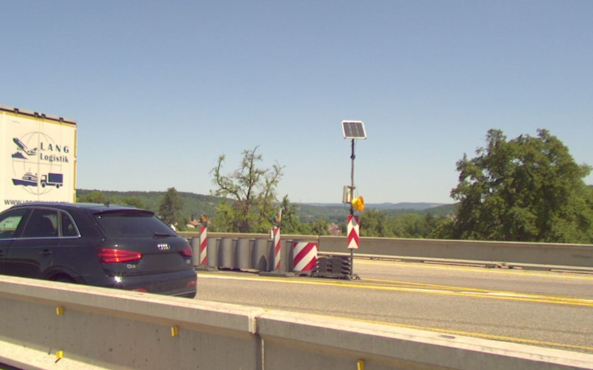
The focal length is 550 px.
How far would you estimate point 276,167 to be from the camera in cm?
5851

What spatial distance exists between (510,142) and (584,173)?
627cm

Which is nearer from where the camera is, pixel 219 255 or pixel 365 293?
pixel 219 255

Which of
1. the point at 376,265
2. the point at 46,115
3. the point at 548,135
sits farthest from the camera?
the point at 548,135

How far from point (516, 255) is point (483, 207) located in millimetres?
40738

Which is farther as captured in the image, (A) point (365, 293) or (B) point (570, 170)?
(B) point (570, 170)

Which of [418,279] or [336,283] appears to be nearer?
[336,283]

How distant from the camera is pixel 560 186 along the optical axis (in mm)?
49893

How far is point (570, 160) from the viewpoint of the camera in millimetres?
50808

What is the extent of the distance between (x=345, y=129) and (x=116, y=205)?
8011 millimetres

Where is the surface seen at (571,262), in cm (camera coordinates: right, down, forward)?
(783, 220, 1723)

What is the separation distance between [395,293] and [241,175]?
45.0 m

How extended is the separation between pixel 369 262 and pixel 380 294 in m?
9.88

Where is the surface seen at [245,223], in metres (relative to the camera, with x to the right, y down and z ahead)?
(-5.29, 3.86, 56.46)

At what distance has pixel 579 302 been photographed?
32.3 ft

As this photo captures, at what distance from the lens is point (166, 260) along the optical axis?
5.79m

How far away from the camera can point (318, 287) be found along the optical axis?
11395 mm

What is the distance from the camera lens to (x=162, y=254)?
5.75 m

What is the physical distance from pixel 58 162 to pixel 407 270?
10.3 meters

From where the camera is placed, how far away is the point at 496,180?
194 ft

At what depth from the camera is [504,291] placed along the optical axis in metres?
11.1

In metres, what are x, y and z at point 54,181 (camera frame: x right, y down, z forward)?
(-5.96, -0.08, 13.03)

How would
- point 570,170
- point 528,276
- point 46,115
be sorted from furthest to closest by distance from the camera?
point 570,170 > point 528,276 > point 46,115
